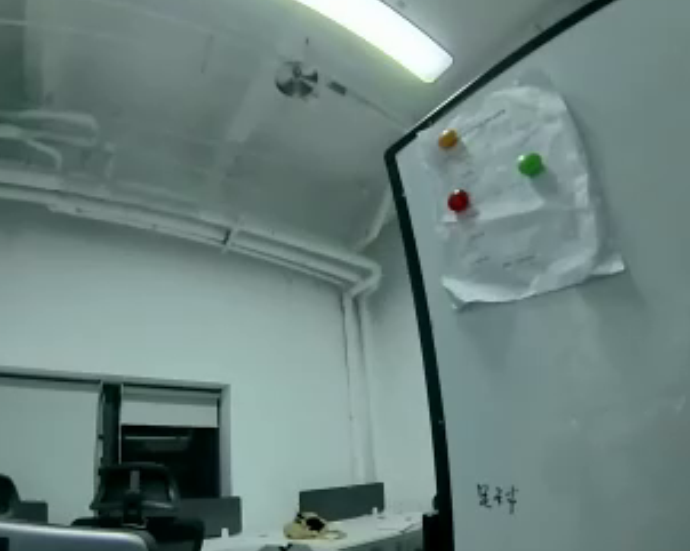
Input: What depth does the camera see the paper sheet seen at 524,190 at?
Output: Approx. 41 cm.
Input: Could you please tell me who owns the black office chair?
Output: The photo can't show that.
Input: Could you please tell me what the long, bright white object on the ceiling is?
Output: It is a ceiling light that is switched on.
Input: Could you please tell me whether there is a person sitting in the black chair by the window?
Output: No, nobody is visible there.
